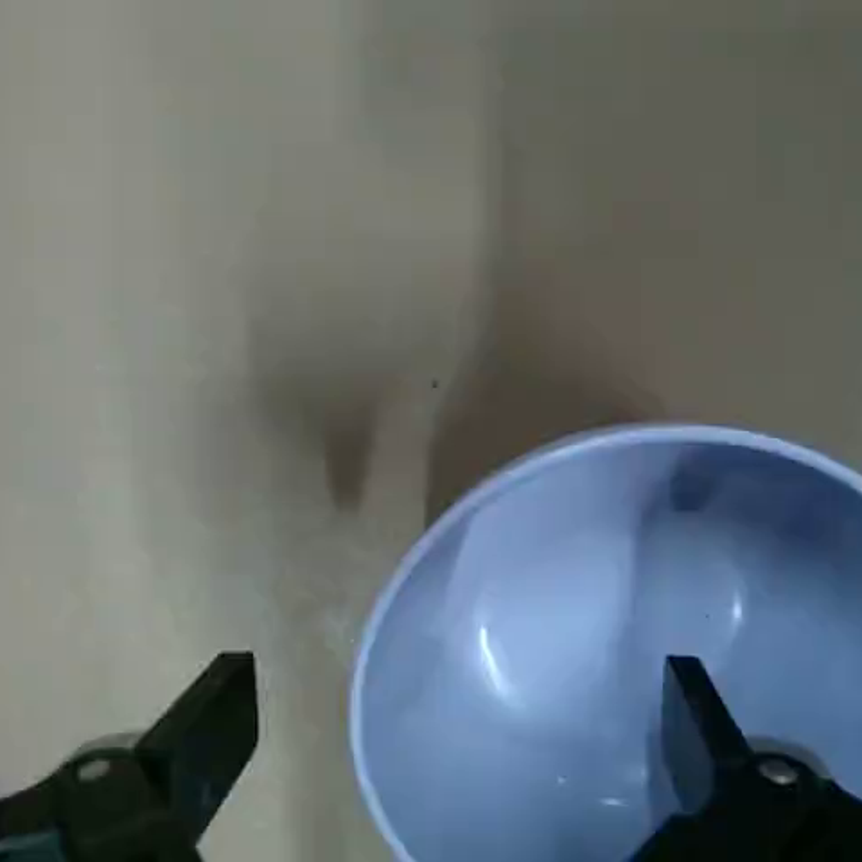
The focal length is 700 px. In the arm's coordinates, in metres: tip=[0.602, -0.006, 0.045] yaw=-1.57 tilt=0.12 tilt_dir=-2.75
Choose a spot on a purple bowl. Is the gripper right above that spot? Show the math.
Purple bowl: pixel (536, 573)
Spot straight below the gripper: (465, 606)
Gap right in the image ≈ 0.019 m
Gap up in the image ≈ 0.006 m
Image right, in the arm's axes = (cos(yaw), sin(yaw)) = (cos(-1.57), sin(-1.57)) = (0.001, -1.000)
Image up, in the arm's axes = (-sin(yaw), cos(yaw)) = (1.000, 0.001)
Move = gap right × image right + gap up × image up = 0.019 × (0.001, -1.000) + 0.006 × (1.000, 0.001) = (0.006, -0.019) m
Target = tip + move = (0.602, -0.006) + (0.006, -0.019) = (0.608, -0.025) m
Length of the move = √(0.006² + (-0.019)²) = 0.01992 m
Lined up (within 0.02 m)? 0.01992 < 0.02, so yes
